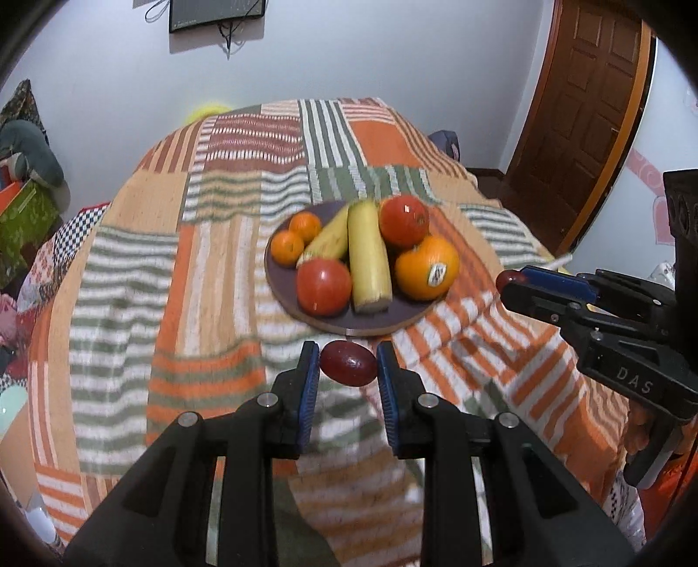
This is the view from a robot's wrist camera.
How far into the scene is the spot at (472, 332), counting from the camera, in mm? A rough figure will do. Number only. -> 236
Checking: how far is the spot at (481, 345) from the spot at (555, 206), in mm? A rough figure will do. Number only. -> 1974
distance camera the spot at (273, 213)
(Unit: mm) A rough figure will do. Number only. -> 341
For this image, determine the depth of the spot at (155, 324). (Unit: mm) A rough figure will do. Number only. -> 211
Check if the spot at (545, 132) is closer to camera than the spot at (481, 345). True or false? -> False
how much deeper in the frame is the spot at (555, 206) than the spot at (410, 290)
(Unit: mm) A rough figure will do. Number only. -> 1252
